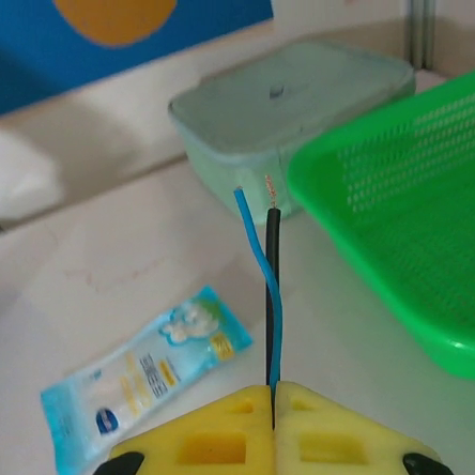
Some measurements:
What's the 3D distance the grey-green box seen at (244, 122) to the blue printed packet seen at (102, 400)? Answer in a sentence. The estimated distance from the blue printed packet seen at (102, 400) to the grey-green box seen at (244, 122) is 31.7 cm.
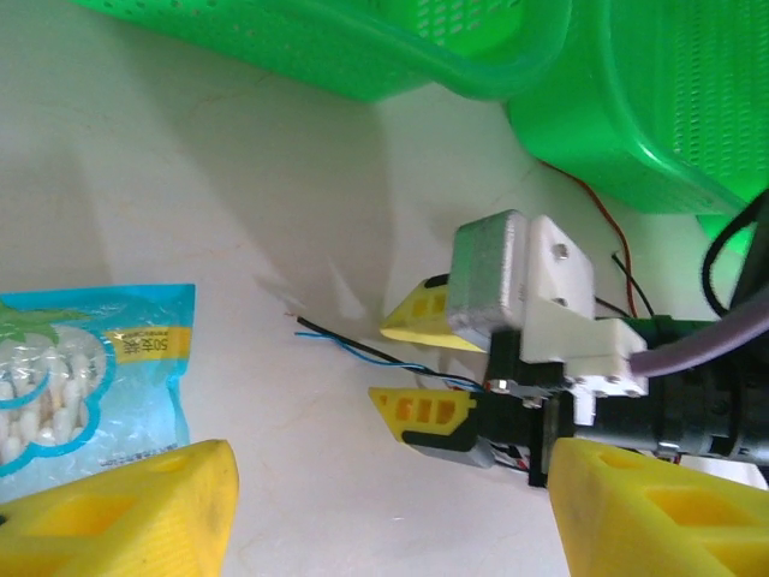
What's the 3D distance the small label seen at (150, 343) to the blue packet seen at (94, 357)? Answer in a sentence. The estimated distance from the blue packet seen at (94, 357) to the small label seen at (150, 343) is 2.0 cm.
